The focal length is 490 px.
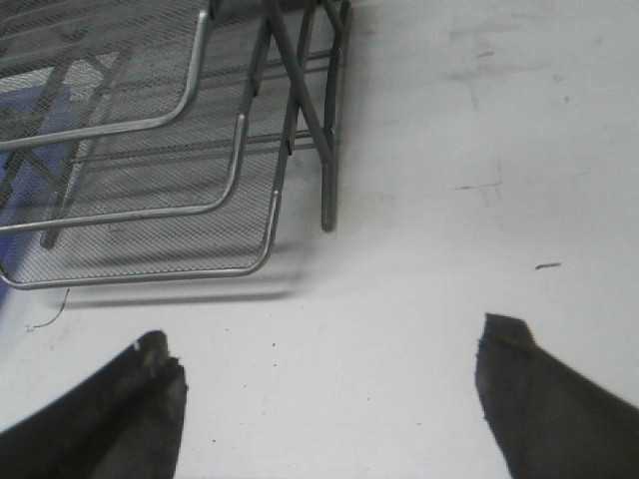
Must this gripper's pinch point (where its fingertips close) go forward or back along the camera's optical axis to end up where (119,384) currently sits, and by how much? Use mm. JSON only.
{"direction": "back", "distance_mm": 29}

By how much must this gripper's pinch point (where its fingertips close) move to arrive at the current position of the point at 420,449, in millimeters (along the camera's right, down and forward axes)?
(58, 97, 171)

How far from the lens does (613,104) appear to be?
36.8cm

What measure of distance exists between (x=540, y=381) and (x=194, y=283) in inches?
13.52

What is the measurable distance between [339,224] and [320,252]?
1.12 inches

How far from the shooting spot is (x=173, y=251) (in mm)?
422

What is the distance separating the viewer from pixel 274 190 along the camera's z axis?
0.33 metres

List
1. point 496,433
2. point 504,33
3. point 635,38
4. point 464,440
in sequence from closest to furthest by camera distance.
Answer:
point 496,433, point 464,440, point 635,38, point 504,33

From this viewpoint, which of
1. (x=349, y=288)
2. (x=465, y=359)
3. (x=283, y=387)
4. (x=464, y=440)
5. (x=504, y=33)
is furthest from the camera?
(x=504, y=33)

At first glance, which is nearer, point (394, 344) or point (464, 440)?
point (464, 440)

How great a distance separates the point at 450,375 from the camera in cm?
30.3

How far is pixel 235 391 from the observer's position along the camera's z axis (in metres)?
0.34

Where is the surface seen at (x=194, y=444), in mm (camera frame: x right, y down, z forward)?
(-81, 144, 330)

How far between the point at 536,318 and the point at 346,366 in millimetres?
123

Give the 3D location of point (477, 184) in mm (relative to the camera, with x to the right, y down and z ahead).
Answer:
(120, -33, 367)

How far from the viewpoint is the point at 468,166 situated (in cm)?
37.8

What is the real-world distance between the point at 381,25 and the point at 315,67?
0.08 m

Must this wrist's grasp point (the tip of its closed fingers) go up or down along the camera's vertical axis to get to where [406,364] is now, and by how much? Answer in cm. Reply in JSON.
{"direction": "down", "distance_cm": 5.5}

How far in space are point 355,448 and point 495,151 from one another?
0.775 feet

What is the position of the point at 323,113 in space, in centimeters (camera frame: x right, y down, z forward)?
(0.7, -10.4, 44.4)

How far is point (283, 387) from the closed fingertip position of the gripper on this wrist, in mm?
229

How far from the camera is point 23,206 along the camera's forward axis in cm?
44.8

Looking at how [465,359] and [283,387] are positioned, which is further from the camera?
[283,387]

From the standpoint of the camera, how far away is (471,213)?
0.36 metres

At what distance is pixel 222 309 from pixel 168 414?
0.27 metres

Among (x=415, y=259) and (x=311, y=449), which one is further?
(x=415, y=259)

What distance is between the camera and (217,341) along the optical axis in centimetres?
36.5
